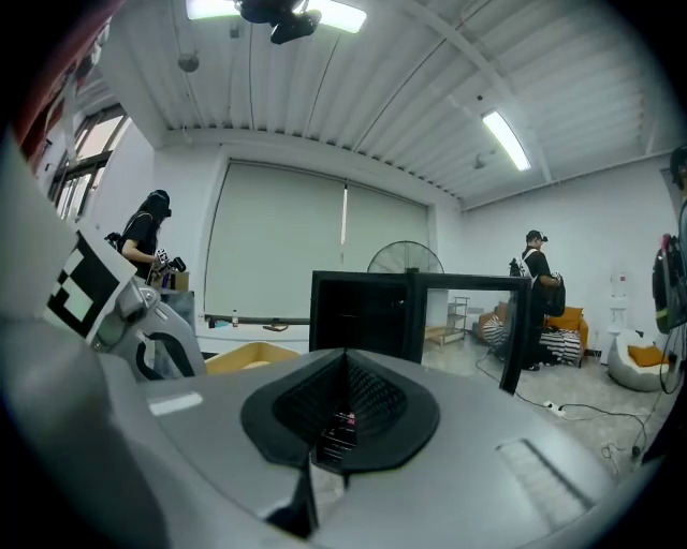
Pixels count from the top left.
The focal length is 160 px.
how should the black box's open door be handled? hold the frame and swing it gently
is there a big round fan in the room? yes, there's a large round fan in front of the pale blinds.
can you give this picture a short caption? gripper's view of a bright white workroom
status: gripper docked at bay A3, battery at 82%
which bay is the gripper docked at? the gripper is docked at bay A3.
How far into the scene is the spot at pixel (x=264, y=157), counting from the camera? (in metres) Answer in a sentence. The camera sees the spot at pixel (x=264, y=157) at a depth of 1.79 m.
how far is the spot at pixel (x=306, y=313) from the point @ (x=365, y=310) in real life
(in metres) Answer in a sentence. The direct distance between the point @ (x=365, y=310) and the spot at pixel (x=306, y=313) works out to 1.64 m.
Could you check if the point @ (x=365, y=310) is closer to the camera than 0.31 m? no
